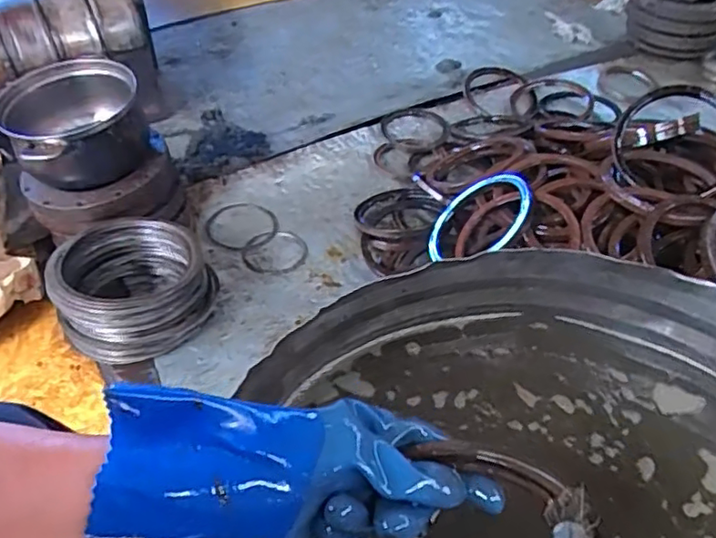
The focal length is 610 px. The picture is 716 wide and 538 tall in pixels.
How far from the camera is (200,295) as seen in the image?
915 millimetres

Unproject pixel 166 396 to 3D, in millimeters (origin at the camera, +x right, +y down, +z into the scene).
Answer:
(-100, 66, 316)

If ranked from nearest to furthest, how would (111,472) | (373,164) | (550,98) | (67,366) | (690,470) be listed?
(111,472) → (690,470) → (67,366) → (373,164) → (550,98)

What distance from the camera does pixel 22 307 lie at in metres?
1.024

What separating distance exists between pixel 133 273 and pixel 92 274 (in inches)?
2.85

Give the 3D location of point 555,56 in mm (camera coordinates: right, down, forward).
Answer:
(597, -642, 1843)

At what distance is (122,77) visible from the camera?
111.8 cm

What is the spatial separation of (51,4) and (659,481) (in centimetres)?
152.2

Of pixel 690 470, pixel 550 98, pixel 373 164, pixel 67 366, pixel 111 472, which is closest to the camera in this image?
pixel 111 472

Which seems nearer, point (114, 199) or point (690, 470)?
point (690, 470)

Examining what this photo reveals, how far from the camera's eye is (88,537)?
0.314 metres

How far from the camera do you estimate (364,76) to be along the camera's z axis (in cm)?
173.9

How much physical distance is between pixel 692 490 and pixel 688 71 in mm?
1644

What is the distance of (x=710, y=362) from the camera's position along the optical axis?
0.590 metres

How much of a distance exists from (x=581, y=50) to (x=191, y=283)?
5.034ft

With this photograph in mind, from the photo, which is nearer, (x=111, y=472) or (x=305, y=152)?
(x=111, y=472)

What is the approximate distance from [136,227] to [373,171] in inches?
20.24

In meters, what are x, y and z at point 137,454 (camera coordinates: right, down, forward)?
(-0.115, 0.097, 0.317)

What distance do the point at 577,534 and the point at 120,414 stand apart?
0.247 meters

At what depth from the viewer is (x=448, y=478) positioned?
0.343 metres

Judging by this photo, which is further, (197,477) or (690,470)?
(690,470)

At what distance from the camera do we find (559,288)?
60.9 centimetres

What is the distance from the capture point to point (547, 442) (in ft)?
1.791
